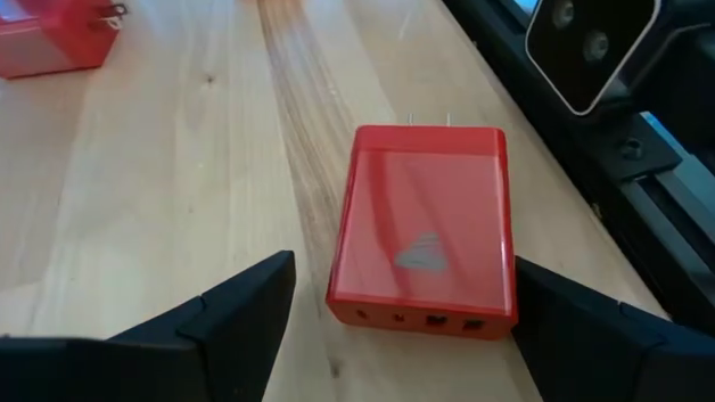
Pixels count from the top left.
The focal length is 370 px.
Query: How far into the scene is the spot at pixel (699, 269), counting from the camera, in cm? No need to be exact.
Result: 10 centimeters.
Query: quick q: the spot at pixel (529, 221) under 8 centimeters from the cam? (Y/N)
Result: N.
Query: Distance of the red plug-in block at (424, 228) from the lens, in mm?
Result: 94 millimeters.
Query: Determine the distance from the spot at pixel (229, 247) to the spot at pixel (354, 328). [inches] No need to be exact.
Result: 2 inches.
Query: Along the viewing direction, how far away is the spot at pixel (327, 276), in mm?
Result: 119 millimeters.
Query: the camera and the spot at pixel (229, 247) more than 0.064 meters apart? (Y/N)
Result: Y.
